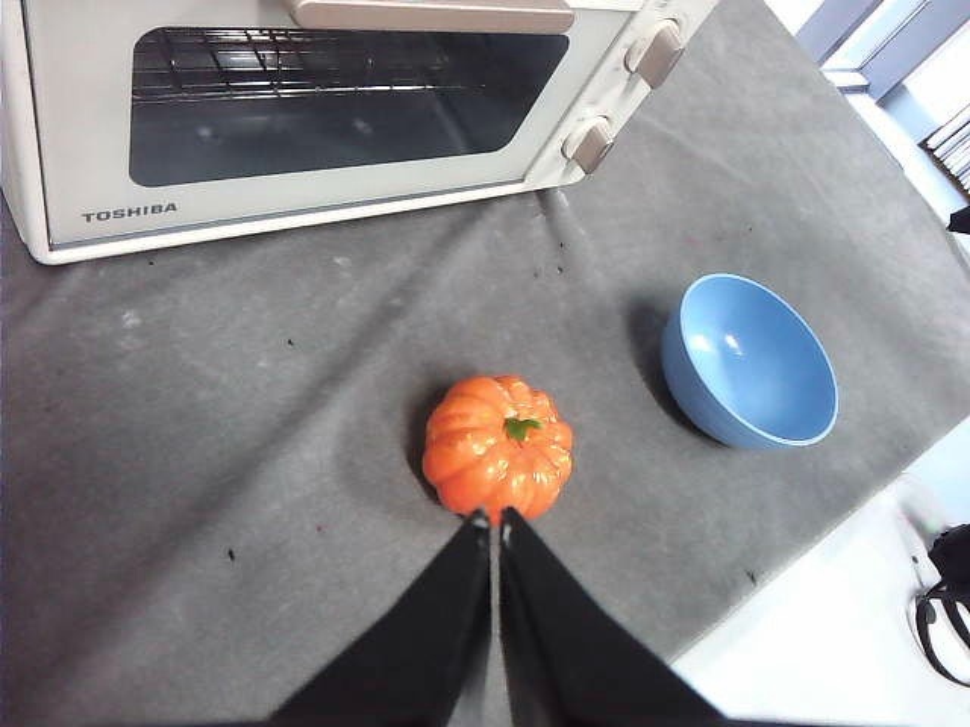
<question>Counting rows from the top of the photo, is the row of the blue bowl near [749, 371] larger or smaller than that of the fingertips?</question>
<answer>Smaller</answer>
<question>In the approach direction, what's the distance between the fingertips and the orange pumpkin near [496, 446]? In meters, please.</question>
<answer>Approx. 0.200 m</answer>
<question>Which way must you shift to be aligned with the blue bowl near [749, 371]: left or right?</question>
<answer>Right</answer>
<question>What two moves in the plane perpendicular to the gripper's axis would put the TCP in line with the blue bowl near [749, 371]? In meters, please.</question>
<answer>Right: 0.194 m, down: 0.119 m</answer>
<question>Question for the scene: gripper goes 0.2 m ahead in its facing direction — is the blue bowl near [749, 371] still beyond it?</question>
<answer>Yes</answer>
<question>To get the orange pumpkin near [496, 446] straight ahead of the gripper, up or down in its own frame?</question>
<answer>Down</answer>
